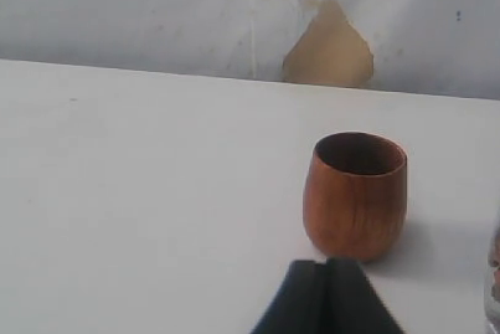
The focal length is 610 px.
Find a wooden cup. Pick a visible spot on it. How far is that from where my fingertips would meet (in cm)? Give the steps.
Where the fingertips would meet: pixel (323, 293), depth ~ 12.0 cm
Wooden cup: pixel (356, 183), depth ~ 39.6 cm
Ahead = object depth - fingertip depth = 39.6 - 12.0 = 27.6 cm
Right of the fingertips ~ 2.5 cm
Down from the fingertips ~ 0.2 cm
Straight-line distance = sqrt(ahead**2 + right**2 + down**2) = sqrt(27.6**2 + 2.5**2 + 0.2**2) = 27.7 cm
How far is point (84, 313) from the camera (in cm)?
37.0
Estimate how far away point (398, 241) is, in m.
0.47
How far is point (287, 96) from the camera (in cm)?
71.6
